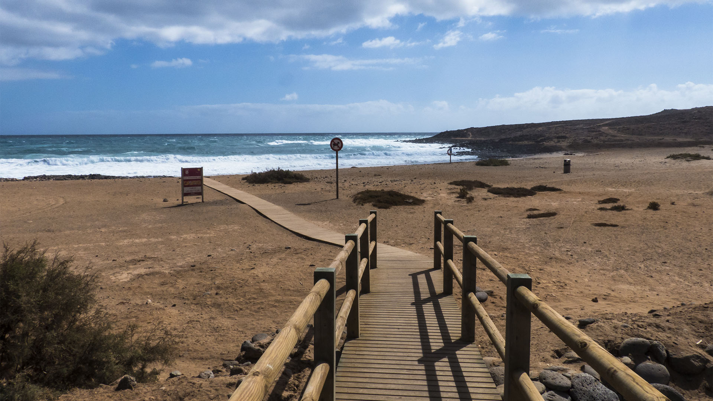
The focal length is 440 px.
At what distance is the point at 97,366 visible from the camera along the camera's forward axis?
12.2 feet

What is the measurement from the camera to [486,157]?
4441cm

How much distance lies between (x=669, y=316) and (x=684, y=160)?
2867 centimetres

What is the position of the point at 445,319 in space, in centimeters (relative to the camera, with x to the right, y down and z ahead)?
(93, 124, 465)

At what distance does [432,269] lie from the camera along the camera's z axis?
264 inches

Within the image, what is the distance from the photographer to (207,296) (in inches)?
251

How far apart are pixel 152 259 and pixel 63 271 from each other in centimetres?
444

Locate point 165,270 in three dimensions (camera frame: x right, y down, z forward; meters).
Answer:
(-3.27, 1.19, 7.60)

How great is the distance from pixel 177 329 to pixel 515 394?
4.13m

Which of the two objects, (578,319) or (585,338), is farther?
(578,319)

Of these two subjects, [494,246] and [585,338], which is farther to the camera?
[494,246]

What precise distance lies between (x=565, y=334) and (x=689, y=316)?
147 inches

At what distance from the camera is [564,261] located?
807 centimetres

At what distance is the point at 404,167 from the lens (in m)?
32.7

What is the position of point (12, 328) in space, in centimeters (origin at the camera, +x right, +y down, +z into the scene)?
(-260, 97, 335)

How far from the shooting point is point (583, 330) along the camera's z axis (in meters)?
4.60

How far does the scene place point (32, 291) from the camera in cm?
358

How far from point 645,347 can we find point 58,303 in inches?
200

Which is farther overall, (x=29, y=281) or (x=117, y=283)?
(x=117, y=283)

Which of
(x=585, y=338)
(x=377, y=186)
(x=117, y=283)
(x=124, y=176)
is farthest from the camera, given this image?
(x=124, y=176)

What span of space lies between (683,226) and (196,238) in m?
11.2

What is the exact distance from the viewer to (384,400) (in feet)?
10.1

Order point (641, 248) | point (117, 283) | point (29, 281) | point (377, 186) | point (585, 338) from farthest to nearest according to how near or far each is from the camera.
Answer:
1. point (377, 186)
2. point (641, 248)
3. point (117, 283)
4. point (29, 281)
5. point (585, 338)
